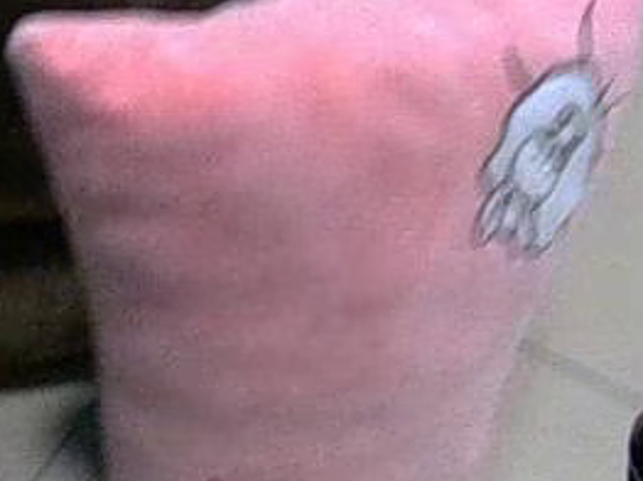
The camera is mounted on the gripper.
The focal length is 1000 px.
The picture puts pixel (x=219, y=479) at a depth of 45.2 centimetres.
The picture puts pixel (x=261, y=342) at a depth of 39.2 centimetres.
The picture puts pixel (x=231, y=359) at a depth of 39.5 centimetres.
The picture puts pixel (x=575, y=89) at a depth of 40.8 centimetres.
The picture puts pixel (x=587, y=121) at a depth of 42.3 centimetres.
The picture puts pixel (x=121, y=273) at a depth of 36.1 centimetres.
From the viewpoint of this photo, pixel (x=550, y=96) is 40.1 centimetres away.
